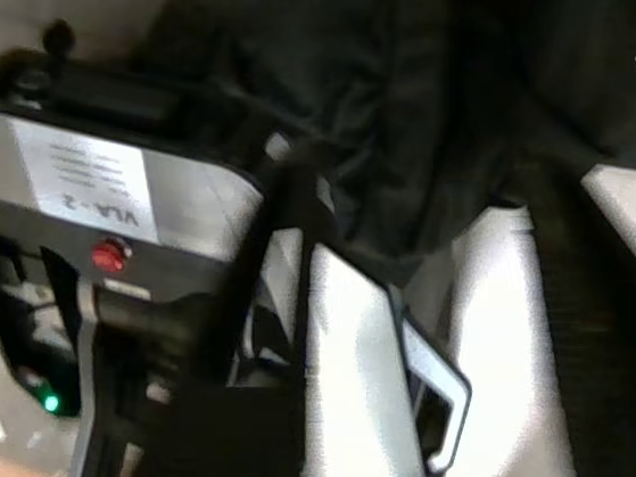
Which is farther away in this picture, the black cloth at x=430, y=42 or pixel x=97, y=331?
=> Pixel x=97, y=331 lies farther out.
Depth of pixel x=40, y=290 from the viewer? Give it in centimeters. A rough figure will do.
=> It's roughly 66cm from the lens.
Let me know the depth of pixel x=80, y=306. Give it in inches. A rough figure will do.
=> Around 26in.
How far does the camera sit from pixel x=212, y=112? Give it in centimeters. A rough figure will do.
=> Roughly 53cm.
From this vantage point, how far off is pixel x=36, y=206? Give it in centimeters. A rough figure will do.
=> Looks like 57cm.
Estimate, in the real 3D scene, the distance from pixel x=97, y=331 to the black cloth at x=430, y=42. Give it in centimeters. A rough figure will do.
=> About 51cm, straight-line.
